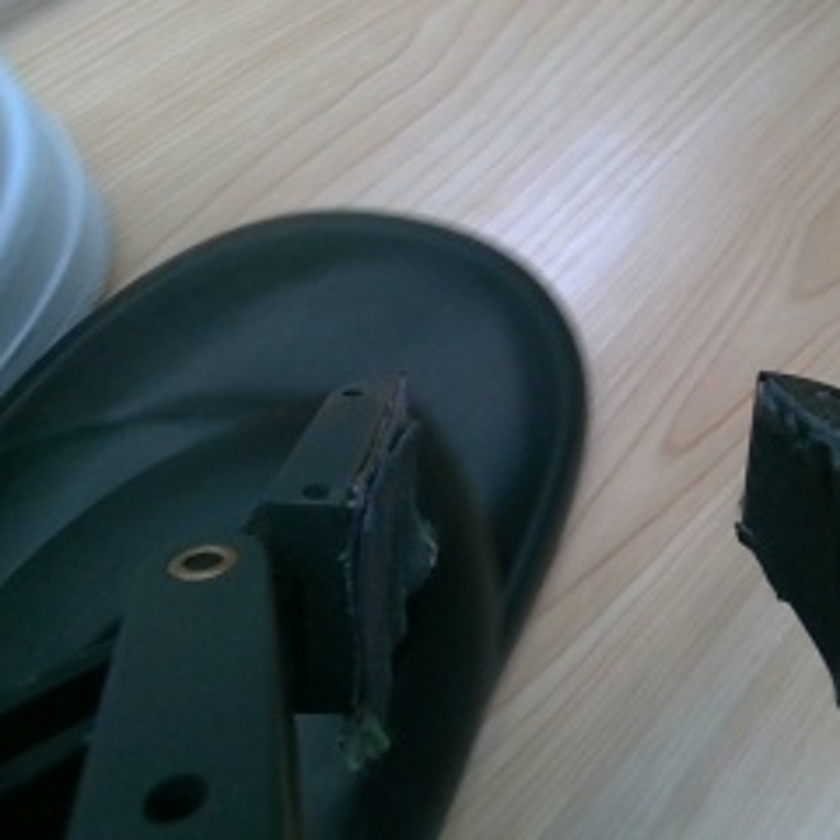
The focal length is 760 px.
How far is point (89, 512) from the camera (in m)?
0.152
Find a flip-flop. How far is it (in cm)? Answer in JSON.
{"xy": [159, 456], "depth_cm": 16.0}
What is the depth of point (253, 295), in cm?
17.1
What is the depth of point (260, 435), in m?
0.164
